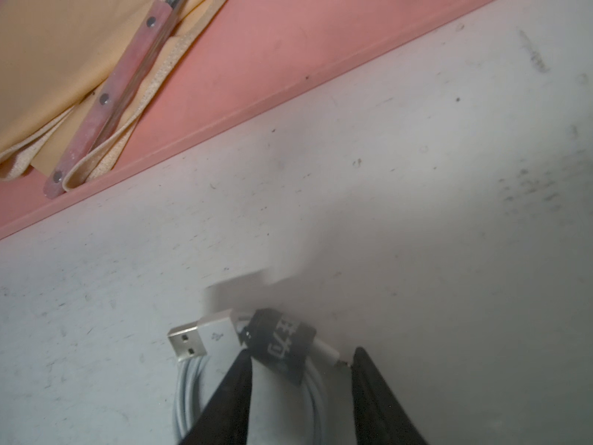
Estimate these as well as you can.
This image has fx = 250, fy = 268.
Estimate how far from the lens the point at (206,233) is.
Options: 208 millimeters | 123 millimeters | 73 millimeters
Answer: 123 millimeters
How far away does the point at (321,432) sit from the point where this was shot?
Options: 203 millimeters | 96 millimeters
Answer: 96 millimeters
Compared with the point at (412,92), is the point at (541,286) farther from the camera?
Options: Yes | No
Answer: No
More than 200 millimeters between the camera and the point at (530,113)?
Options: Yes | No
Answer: No
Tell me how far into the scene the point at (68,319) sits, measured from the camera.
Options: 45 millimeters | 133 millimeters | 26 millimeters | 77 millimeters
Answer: 133 millimeters
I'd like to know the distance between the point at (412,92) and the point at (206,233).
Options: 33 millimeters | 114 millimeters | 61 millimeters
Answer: 114 millimeters
